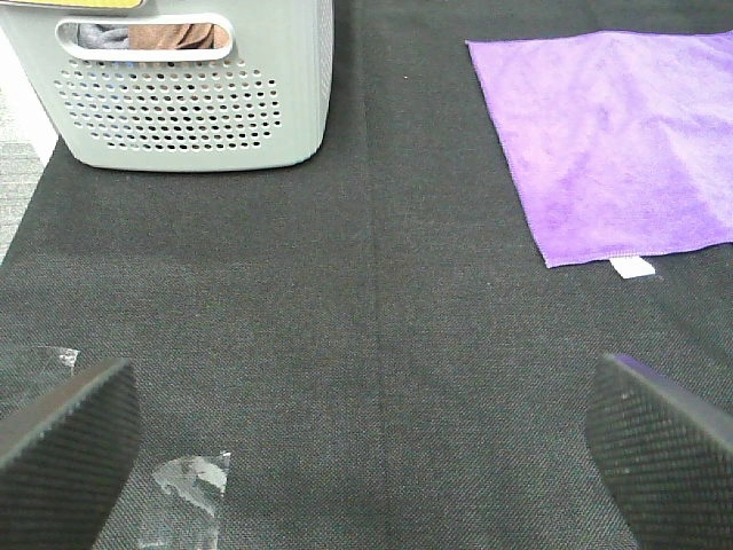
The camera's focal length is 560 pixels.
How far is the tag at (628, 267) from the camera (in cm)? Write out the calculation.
True size ≈ 2.8 cm
Edges: (615, 269), (651, 266)
Size in pixels = √((651 - 615)² + (269 - 266)²) = 36 px
Depth = focal length × true size / size in pixels = 560 × 2.8 / 36 = 43.6 cm
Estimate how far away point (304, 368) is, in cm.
36.3
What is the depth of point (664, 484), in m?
0.096
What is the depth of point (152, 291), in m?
0.397
